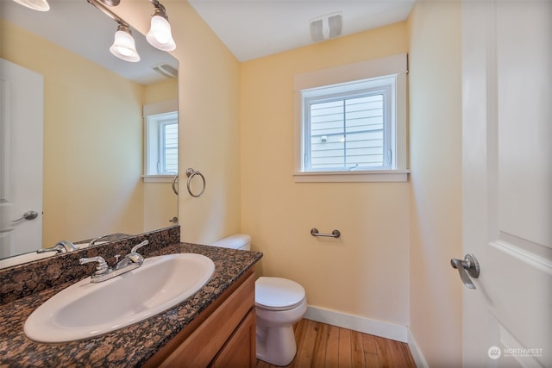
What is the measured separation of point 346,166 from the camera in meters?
1.59

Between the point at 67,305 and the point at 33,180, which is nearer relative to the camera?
the point at 67,305

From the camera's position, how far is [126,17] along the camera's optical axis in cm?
89

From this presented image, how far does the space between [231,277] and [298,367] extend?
0.99 m

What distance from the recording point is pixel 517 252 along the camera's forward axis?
0.42 meters

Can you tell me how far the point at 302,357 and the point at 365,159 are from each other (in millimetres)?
1481

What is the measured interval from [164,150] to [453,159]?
1.43 m

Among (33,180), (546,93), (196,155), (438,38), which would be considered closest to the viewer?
(546,93)

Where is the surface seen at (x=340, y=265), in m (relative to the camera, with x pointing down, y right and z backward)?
(0.65, 0.51, -1.53)

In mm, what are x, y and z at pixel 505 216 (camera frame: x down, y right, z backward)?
(78, 544, -452)

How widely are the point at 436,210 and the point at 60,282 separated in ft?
5.19

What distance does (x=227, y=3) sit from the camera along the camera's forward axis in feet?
4.10

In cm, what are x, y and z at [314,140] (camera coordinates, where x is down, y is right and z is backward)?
(-39, 34, -169)

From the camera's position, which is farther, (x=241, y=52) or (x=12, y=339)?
(x=241, y=52)

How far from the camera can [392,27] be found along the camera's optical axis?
1.37 m

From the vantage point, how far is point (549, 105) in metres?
0.35

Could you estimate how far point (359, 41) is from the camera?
1451 millimetres

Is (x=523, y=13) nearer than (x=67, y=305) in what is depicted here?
Yes

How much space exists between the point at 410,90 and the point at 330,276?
149cm

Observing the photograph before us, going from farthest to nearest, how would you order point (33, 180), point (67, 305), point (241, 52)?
point (241, 52) > point (33, 180) > point (67, 305)

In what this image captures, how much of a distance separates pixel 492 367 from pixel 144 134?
152cm

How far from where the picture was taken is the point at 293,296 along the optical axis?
4.23 ft

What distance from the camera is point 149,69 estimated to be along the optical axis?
3.32 feet
